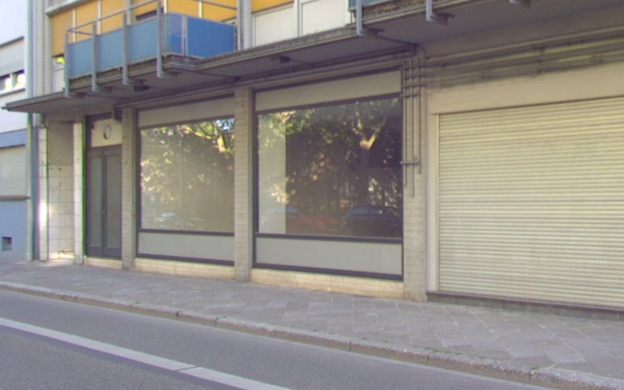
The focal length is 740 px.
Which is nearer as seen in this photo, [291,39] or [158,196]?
[291,39]

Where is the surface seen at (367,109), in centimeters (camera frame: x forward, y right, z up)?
(1239, 95, 140)

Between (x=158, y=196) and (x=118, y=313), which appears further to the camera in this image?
(x=158, y=196)

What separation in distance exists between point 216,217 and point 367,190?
5152 mm

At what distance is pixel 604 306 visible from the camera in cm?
843

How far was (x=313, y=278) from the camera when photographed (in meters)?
12.1

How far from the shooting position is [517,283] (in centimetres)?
930

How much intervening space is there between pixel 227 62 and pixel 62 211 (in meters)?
9.21

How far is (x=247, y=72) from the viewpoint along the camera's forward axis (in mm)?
12717

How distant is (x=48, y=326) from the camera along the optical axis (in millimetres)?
10257

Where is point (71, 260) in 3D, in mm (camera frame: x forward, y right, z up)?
(18792, -5779, -1531)

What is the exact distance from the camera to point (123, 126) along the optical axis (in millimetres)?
16456

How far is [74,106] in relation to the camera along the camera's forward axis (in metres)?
17.3

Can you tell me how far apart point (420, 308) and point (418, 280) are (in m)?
0.51

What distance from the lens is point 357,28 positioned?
30.5 ft

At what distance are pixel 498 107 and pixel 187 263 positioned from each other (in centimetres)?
749

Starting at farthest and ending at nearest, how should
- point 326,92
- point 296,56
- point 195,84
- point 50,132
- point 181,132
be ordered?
point 50,132
point 181,132
point 195,84
point 326,92
point 296,56

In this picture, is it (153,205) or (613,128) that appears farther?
(153,205)

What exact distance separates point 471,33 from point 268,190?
5.29 meters

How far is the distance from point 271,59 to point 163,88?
3652mm

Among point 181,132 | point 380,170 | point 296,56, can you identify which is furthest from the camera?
point 380,170

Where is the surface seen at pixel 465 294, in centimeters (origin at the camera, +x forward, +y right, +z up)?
(994, 210, -131)

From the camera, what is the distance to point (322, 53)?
11.0 m
